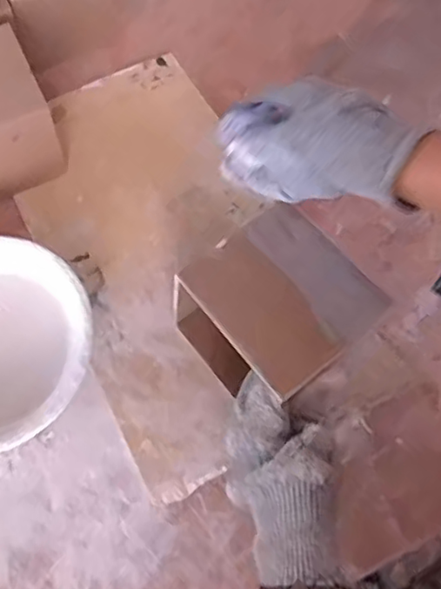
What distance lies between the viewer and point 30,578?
45.9 centimetres

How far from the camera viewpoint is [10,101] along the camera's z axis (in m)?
0.48

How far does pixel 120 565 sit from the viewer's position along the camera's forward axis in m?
0.47

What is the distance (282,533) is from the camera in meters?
0.40

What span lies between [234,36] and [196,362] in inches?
15.67

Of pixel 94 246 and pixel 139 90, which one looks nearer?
pixel 94 246

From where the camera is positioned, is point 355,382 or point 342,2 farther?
point 342,2

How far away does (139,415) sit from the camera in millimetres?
504

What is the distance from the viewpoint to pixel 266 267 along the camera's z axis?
43.9 centimetres

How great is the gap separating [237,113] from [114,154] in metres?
0.20

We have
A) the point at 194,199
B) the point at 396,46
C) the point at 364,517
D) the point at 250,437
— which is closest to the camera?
the point at 250,437

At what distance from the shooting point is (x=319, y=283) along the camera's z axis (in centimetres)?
43.8

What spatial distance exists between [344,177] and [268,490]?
0.675 feet

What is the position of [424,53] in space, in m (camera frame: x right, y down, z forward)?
(0.238, -0.286, 0.713)

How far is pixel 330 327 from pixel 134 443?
0.19 m

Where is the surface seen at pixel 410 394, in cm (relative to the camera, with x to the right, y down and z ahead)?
(14.9, 7.5, 53.7)

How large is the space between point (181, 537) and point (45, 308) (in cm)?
20.4

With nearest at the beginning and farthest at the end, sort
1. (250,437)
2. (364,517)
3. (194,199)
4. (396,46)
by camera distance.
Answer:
1. (250,437)
2. (364,517)
3. (194,199)
4. (396,46)

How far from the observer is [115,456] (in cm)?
49.5

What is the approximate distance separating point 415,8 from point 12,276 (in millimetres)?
576

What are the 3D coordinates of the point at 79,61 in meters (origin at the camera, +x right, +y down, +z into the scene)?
(-0.159, -0.264, 0.630)

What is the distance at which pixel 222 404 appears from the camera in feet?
1.68
